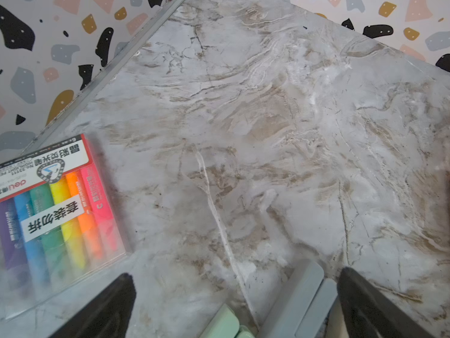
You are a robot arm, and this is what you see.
### State the lateral offset of the rainbow highlighter packet with respect to the gripper tips.
6.3 inches left

### how much further forward from the gripper tips to the rainbow highlighter packet
Around 3.1 inches

